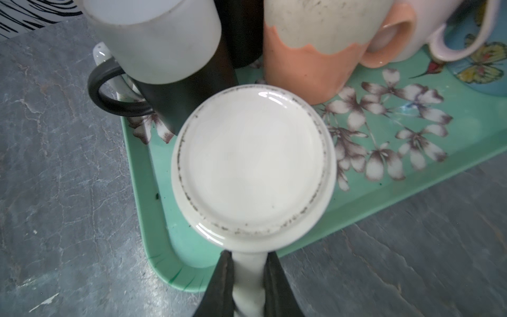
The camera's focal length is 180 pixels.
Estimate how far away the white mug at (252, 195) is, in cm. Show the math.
True span: about 7.0 cm
Edges: (174, 149), (309, 229)
Span in the image = sqrt((309 - 174)^2 + (229 - 149)^2) = 157 px
Distance from the camera = focal length * true span / span in the image = 180 * 7.0 / 157 = 8.0 cm
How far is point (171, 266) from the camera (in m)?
0.140
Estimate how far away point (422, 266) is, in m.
0.139
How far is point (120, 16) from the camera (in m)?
0.087
